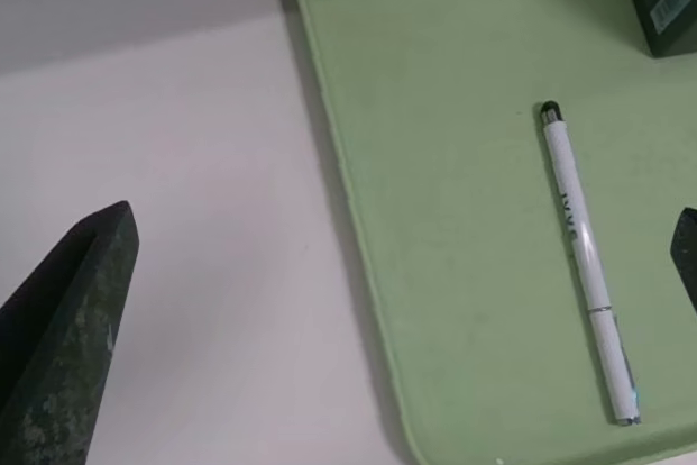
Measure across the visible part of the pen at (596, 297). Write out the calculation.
True span ≈ 13.8 cm
Endpoints: (545, 103), (630, 423)
Span in pixels = √((630 − 545)² + (423 − 103)²) = 331 px
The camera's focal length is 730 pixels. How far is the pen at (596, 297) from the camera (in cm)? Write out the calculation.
Depth = focal length × true span / span in pixels = 730 × 13.8 / 331 = 30.4 cm
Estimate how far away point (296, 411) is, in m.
0.291
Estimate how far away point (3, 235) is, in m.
0.302
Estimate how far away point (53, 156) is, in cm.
31.0
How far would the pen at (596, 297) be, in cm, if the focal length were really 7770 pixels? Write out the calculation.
Depth = focal length × true span / span in pixels = 7770 × 13.8 / 331 = 323.9 cm
